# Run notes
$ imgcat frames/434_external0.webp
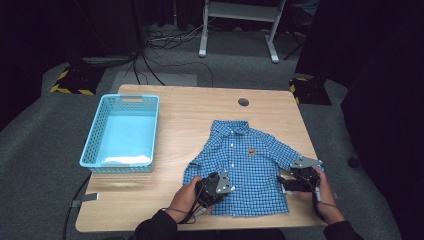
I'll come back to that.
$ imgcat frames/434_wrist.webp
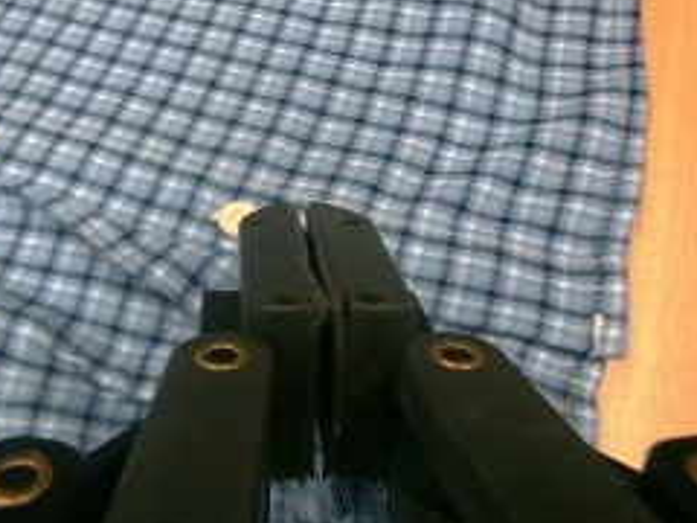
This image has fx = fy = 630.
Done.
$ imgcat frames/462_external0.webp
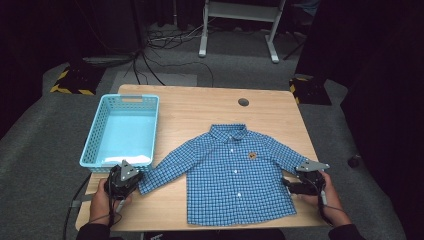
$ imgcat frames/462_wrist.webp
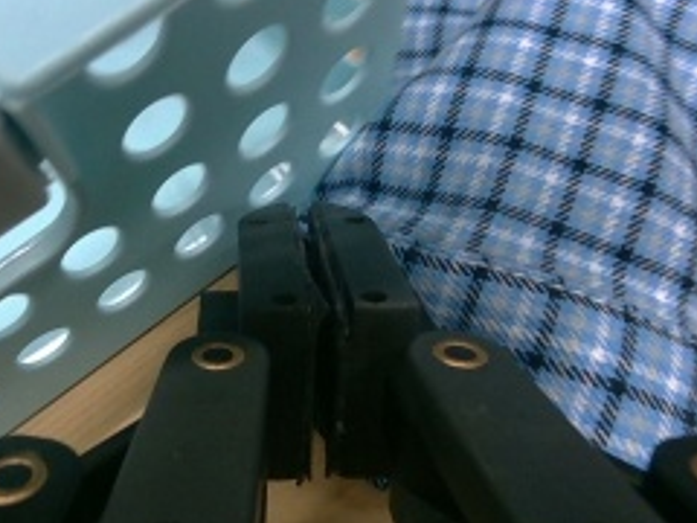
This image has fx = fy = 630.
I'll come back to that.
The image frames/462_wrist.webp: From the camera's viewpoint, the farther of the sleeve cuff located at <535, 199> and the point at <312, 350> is the sleeve cuff located at <535, 199>.
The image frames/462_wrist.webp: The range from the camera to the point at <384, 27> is 109 mm.
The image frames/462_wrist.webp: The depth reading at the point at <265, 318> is 81 mm.
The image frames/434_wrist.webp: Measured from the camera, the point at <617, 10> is 189 mm away.
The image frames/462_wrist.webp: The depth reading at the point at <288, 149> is 115 mm.
